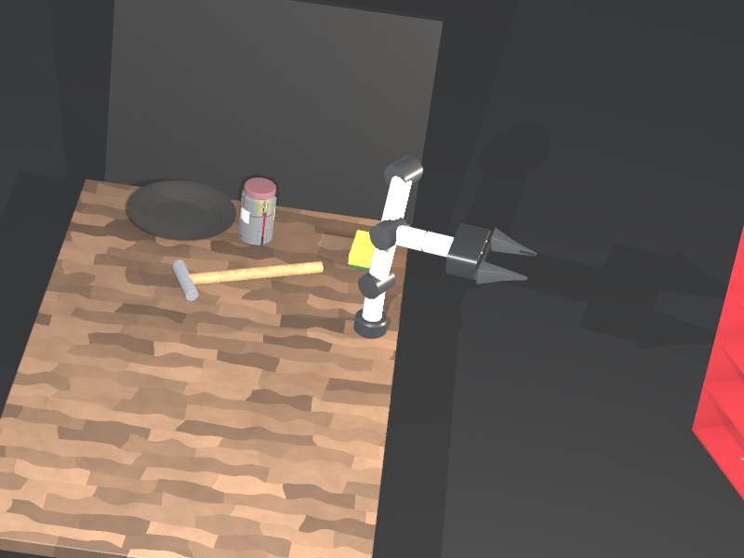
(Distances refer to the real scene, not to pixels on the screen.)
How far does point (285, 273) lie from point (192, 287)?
213 mm

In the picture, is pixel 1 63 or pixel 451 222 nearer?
pixel 451 222

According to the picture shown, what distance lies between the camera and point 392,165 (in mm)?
4193

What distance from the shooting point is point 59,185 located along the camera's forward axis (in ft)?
21.221

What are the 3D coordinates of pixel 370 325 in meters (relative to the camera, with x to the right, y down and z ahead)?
(-0.003, 0.095, 4.406)

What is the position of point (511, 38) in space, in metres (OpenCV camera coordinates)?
(0.483, -0.835, 7.574)

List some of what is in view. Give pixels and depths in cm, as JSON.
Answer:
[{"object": "jar", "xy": [258, 211], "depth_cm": 460.0}]

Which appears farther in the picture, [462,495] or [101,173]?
[101,173]

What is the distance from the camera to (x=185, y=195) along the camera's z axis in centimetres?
477.0

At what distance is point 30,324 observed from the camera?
5886mm

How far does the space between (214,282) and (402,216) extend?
0.533 meters

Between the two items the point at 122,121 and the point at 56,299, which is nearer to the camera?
the point at 56,299

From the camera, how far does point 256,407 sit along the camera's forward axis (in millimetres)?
4195

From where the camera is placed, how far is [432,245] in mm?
4119

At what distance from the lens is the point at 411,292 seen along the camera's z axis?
6.222 meters

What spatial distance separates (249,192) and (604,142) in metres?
2.678

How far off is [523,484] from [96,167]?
1798 millimetres

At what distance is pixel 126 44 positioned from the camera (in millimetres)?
4996
